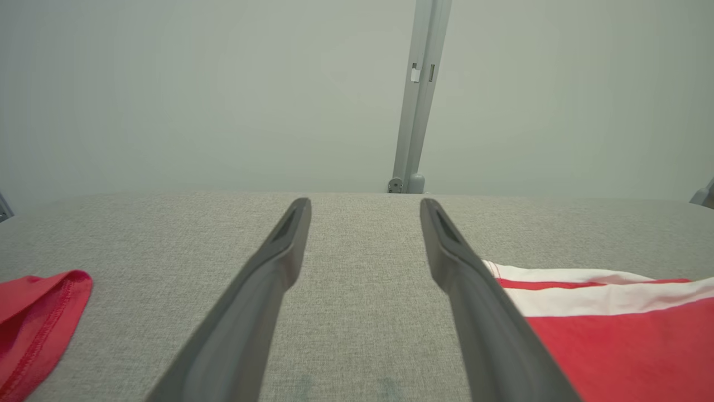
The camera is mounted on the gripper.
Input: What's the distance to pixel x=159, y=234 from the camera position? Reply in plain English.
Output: Pixel x=159, y=234 appears at a camera distance of 26 centimetres.
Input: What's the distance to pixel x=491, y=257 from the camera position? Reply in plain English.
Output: Pixel x=491, y=257 appears at a camera distance of 26 centimetres.
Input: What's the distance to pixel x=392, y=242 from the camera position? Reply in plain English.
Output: Pixel x=392, y=242 appears at a camera distance of 27 centimetres.
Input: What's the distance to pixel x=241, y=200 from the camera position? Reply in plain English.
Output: Pixel x=241, y=200 appears at a camera distance of 33 centimetres.
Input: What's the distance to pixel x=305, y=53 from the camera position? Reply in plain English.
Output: Pixel x=305, y=53 appears at a camera distance of 53 centimetres.
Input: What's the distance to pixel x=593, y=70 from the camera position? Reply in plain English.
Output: Pixel x=593, y=70 appears at a camera distance of 59 centimetres.
